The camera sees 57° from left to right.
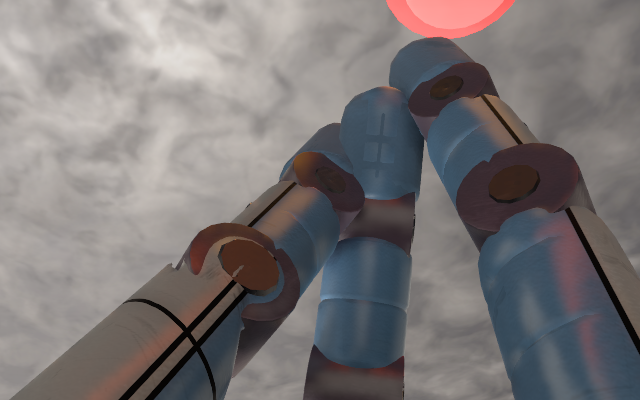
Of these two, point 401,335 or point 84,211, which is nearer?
point 401,335

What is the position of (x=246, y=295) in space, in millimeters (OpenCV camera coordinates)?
(-10, 13, 80)

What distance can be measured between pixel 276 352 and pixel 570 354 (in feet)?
1.660

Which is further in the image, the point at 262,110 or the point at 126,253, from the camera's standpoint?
the point at 126,253

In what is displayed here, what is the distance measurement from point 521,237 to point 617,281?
0.041ft

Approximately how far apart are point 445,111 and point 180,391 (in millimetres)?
67

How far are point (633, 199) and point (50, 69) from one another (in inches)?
16.05

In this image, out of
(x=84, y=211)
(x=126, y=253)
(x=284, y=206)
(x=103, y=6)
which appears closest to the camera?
(x=284, y=206)

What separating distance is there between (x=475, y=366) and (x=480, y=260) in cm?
53.2

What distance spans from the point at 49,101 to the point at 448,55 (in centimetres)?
31.2

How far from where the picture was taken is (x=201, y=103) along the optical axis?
0.369m

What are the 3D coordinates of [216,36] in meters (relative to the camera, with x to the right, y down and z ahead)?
(-0.059, -0.094, 0.340)

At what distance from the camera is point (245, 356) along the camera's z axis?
0.086 meters

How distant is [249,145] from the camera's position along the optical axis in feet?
1.285

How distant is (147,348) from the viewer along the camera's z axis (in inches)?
2.63

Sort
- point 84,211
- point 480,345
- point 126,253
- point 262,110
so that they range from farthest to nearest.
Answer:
point 480,345 > point 126,253 > point 84,211 > point 262,110

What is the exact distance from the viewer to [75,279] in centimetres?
47.1

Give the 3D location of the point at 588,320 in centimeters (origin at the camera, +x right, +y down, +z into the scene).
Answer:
(2.9, 1.3, 6.3)

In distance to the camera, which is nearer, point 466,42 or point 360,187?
point 360,187

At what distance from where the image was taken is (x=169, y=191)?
1.361 feet

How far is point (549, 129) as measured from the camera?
393mm

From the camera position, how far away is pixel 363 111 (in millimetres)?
121

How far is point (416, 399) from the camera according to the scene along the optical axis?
2.007 feet
